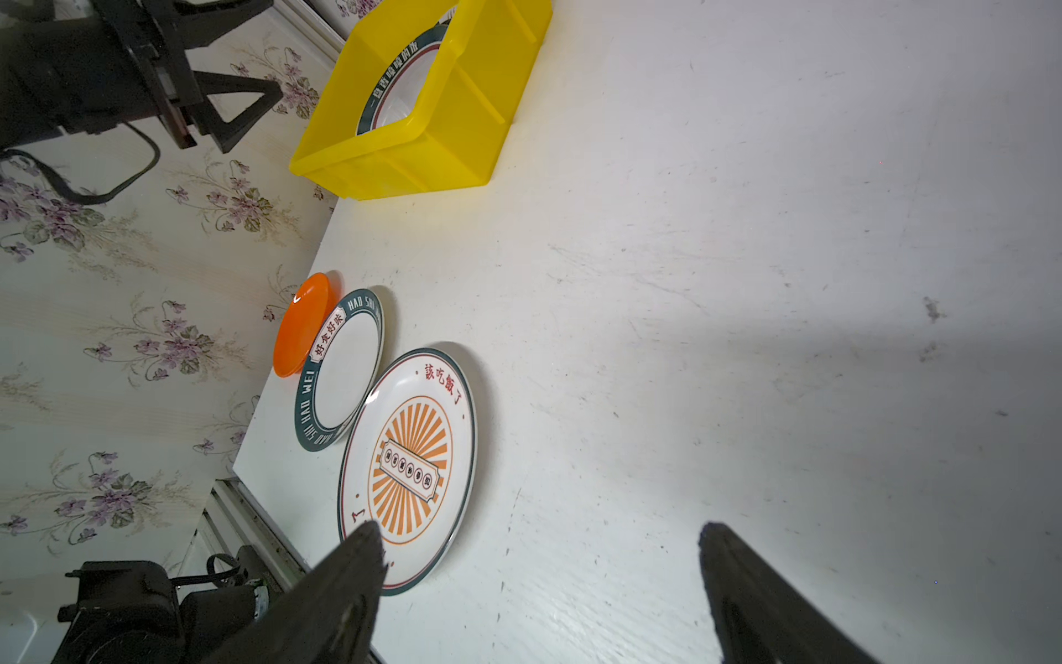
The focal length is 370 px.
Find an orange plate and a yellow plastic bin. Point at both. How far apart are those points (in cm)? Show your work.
Orange plate: at (315, 300), depth ≈ 54.7 cm
Yellow plastic bin: at (437, 150), depth ≈ 34.7 cm
Gap in the image plane ≈ 26.1 cm
Depth gap = 54.7 - 34.7 = 20.0 cm
Distance = √(gap in the image plane² + depth gap²) = √(26.1² + 20.0²) = 32.9 cm
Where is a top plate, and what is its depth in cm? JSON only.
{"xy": [341, 367], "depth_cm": 45.3}
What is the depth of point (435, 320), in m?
0.374
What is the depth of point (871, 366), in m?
0.164
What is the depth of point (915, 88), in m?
0.187
